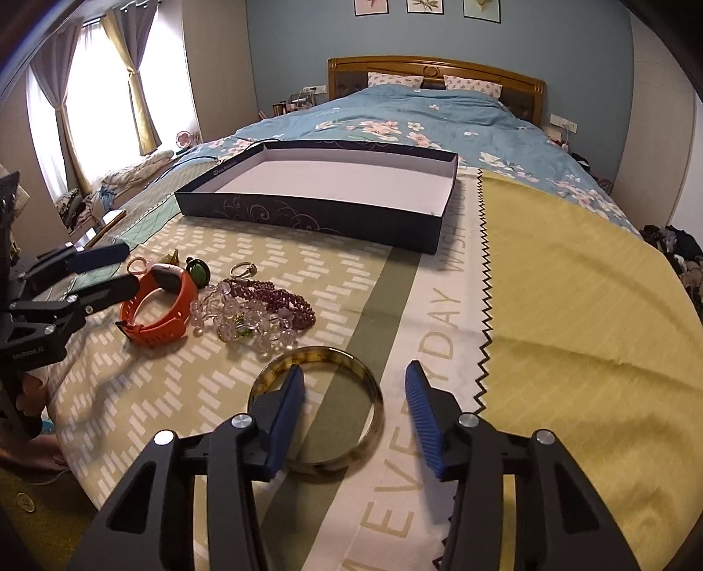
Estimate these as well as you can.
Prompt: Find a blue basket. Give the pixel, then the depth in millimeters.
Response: I can't tell, because I don't see any blue basket.

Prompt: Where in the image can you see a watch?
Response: 158,308

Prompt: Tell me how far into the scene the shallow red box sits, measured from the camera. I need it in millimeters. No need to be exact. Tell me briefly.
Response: I can't find the shallow red box in this picture.

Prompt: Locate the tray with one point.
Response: 317,211

